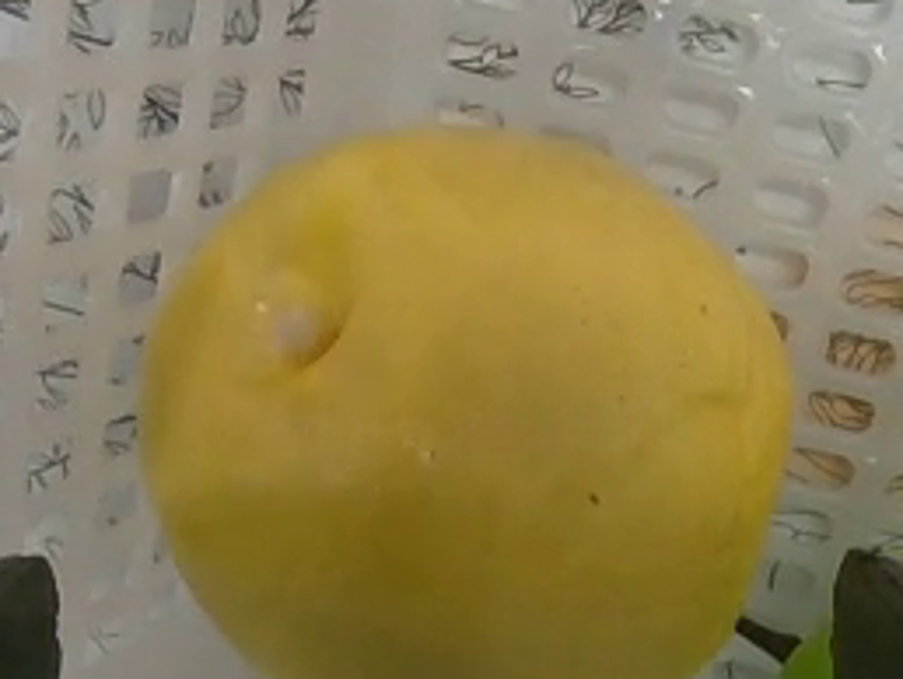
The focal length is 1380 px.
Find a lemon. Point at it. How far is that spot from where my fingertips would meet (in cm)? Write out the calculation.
Where the fingertips would meet: at (443, 588), depth ≈ 14.9 cm
Lemon: at (467, 397), depth ≈ 13.7 cm
Forward = object depth - fingertip depth = 13.7 - 14.9 = -1.2 cm
Right of the fingertips ≈ 0.2 cm
Down from the fingertips ≈ -2.0 cm
Straight-line distance = √(forward² + right² + down²) = √((-1.2)² + 0.2² + (-2.0)²) = 2.3 cm
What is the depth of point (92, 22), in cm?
14.2
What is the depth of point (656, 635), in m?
0.150
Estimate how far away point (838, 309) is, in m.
0.198
